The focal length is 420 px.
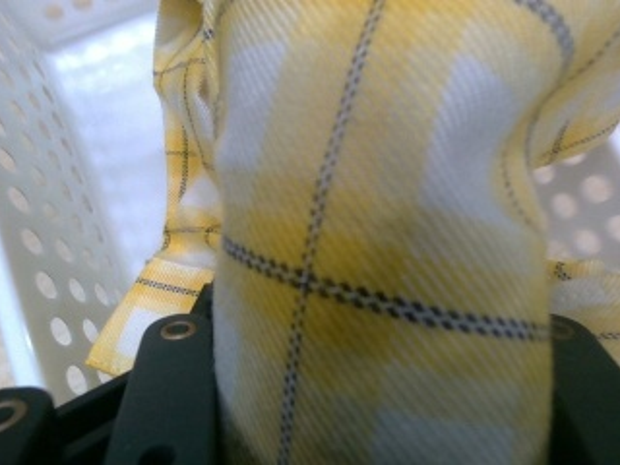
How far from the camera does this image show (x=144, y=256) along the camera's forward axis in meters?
0.179

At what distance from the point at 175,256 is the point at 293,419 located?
77 millimetres

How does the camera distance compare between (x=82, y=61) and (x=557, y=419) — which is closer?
(x=557, y=419)

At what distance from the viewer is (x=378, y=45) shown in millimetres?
54

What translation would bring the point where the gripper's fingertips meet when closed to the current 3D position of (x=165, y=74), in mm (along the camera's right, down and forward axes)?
(-55, -59, 23)

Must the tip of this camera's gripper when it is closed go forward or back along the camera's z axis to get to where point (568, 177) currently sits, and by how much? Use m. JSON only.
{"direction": "forward", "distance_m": 0.027}

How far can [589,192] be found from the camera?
13.6cm

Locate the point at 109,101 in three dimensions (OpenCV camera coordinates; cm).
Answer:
(-9.6, -6.2, 19.8)

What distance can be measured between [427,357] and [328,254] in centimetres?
1.9

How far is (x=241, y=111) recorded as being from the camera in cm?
6.3

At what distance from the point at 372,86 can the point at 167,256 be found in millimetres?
92

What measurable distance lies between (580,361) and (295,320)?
0.055 m

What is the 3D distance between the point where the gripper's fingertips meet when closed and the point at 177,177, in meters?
0.061

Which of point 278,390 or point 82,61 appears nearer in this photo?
point 278,390

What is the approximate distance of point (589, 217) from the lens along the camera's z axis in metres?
0.139

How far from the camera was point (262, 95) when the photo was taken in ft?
0.198

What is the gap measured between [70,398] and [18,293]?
29mm

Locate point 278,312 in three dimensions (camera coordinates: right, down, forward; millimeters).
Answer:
(-5, 12, 61)

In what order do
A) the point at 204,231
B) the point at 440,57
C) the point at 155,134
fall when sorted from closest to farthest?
the point at 440,57
the point at 204,231
the point at 155,134

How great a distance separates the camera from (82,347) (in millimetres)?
113

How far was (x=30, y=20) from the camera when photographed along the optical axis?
7.47 inches

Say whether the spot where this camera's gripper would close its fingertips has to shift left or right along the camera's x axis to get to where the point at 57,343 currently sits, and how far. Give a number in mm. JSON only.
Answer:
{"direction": "left", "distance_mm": 75}

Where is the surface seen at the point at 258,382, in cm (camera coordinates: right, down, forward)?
(-0.8, 2.3, 6.4)

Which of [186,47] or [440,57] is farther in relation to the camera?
[186,47]

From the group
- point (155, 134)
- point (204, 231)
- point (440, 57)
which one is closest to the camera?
point (440, 57)

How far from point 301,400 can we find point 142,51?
20.2 centimetres

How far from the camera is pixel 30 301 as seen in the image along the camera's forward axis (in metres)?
0.106
